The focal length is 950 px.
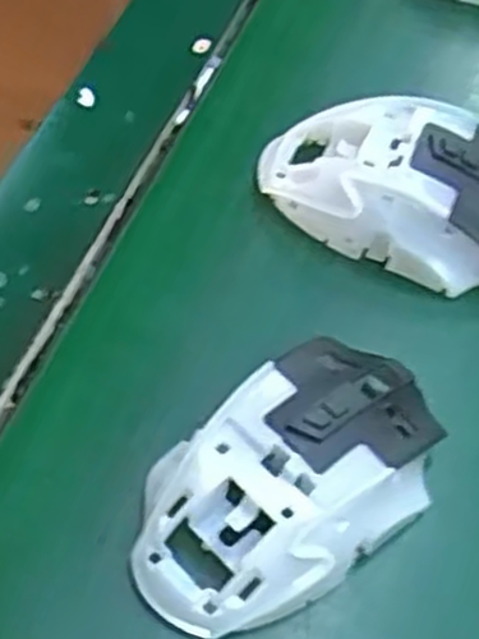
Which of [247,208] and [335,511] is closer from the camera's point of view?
[335,511]

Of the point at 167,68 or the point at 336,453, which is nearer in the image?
the point at 336,453

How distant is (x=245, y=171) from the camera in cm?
40.4

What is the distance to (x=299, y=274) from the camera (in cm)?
37.9

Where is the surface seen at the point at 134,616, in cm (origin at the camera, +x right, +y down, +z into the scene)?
(-3.3, 9.4, 29.6)

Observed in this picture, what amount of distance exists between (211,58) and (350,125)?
90 millimetres

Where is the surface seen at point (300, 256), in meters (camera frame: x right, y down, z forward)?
(0.024, -0.025, 0.385)

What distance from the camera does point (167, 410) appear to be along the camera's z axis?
337 mm

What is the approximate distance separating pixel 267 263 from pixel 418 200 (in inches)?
2.51

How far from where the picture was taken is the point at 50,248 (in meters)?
0.37

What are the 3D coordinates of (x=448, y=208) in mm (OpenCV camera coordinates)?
(77, -41, 363)

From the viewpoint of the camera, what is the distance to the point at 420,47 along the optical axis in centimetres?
44.7

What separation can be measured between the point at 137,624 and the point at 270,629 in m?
0.04

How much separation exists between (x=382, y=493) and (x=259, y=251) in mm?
128

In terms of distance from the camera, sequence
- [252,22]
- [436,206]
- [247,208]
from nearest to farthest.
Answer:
1. [436,206]
2. [247,208]
3. [252,22]

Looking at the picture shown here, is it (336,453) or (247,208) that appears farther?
(247,208)

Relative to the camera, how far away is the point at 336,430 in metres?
0.30

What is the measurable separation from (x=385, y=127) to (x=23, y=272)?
152mm

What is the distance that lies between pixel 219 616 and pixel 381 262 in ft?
0.52

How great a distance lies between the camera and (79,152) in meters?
0.40

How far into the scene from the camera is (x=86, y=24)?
1065 mm

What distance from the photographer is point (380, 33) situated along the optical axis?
0.45 meters

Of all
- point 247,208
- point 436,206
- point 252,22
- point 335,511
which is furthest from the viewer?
point 252,22
